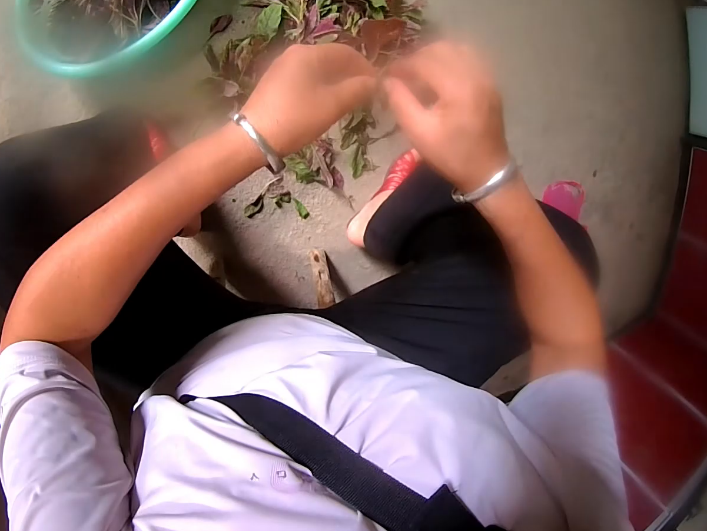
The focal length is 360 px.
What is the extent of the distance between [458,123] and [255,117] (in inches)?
5.20

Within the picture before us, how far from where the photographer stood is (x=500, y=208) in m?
0.243

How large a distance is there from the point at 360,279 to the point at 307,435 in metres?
0.579

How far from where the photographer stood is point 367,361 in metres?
0.263

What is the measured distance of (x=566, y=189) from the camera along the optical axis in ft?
2.592

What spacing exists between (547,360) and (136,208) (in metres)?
0.359

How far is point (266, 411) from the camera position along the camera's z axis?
20.1 centimetres

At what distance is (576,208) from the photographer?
833 millimetres

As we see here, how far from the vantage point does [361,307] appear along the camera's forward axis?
0.442 meters

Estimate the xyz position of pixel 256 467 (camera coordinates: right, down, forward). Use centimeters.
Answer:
(-4.8, 9.9, 15.3)

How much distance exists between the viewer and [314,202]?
26.34 inches

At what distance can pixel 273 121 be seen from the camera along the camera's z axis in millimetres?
208

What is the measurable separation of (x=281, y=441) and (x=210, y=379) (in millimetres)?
107

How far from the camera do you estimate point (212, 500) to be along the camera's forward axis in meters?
0.132

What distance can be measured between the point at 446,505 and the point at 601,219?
1.123m

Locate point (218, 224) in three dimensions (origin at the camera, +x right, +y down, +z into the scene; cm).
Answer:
(-25.0, -7.2, 63.1)

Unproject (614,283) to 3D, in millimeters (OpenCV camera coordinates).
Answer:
(944, 82, 1065)
